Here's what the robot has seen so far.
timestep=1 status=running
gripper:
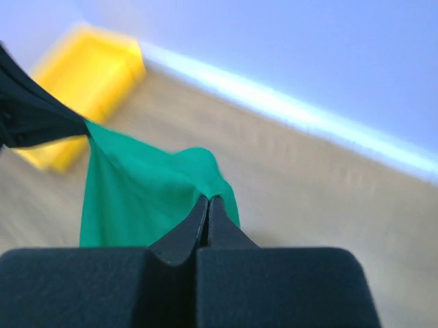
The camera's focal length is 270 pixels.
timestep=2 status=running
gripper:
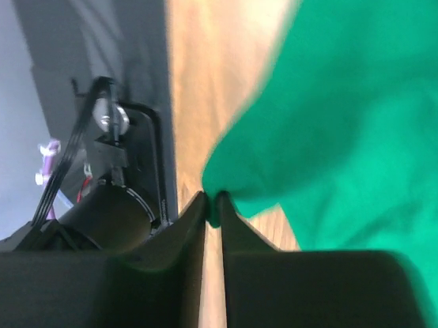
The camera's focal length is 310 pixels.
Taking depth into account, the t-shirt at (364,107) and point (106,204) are 18.6 centimeters apart.
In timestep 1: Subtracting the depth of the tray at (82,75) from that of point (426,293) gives -35.5 centimeters.
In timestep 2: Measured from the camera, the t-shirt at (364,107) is 15.5 centimeters away.
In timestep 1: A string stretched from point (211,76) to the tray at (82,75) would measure 38.2 centimeters.
